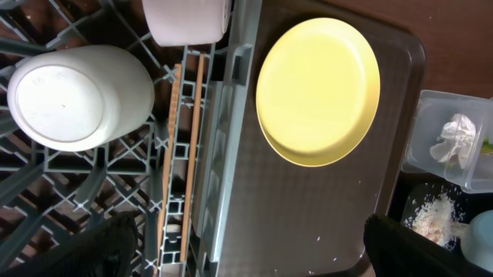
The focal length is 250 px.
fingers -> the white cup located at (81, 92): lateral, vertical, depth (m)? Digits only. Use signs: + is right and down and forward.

[-0.093, -0.035, 0.065]

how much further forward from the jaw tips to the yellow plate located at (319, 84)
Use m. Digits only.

0.256

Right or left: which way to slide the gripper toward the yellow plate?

right

